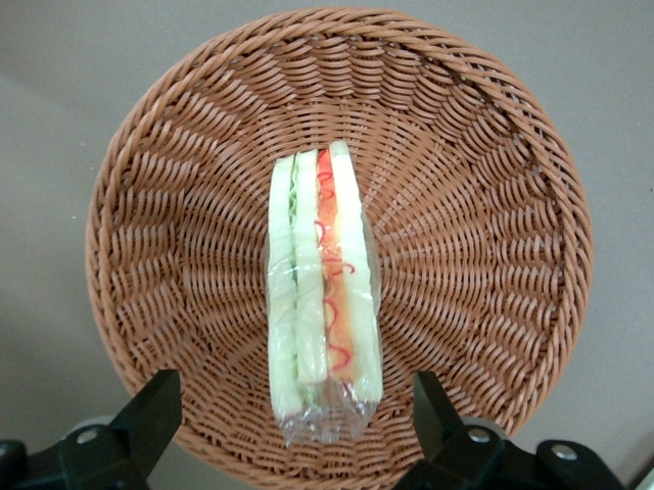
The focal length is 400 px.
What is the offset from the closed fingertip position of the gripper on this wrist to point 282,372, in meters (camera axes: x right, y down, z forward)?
(-0.008, -0.001, 0.003)

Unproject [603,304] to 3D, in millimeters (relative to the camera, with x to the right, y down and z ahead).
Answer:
(197, 39, 284)

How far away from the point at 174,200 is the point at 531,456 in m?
0.241

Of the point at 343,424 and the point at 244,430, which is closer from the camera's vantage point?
the point at 343,424

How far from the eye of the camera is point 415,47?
205 mm

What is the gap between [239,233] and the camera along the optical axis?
0.879ft

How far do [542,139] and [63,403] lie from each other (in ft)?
1.268

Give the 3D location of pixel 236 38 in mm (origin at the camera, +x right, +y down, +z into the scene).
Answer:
(-50, -113, 209)

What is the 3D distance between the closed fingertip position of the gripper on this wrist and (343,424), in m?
0.029

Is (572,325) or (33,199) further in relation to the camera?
(33,199)

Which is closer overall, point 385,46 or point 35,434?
point 385,46

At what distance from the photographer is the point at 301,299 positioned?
18.0 centimetres

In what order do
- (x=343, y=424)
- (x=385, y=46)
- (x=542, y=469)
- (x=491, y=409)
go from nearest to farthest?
(x=542, y=469), (x=343, y=424), (x=385, y=46), (x=491, y=409)

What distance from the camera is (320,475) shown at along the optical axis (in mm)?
261

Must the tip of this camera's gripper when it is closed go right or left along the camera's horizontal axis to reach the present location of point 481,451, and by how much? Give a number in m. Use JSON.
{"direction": "right", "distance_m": 0.050}

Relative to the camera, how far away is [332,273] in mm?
186

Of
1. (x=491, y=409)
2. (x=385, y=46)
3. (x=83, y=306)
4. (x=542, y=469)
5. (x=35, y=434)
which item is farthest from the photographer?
(x=35, y=434)

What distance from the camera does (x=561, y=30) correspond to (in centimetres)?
25.4

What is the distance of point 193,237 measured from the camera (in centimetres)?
27.4

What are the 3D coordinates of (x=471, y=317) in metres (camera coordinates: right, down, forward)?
(0.098, 0.047, 0.274)

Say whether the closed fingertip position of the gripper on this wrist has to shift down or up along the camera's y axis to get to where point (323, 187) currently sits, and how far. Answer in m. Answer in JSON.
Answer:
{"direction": "up", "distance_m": 0.086}

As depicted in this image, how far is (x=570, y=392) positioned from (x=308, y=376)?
23.8cm

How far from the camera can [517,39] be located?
25.6 cm

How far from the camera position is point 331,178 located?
0.702 ft

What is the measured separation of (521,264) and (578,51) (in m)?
0.144

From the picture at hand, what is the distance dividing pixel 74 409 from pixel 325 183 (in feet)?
0.915

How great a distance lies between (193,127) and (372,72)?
0.112 metres
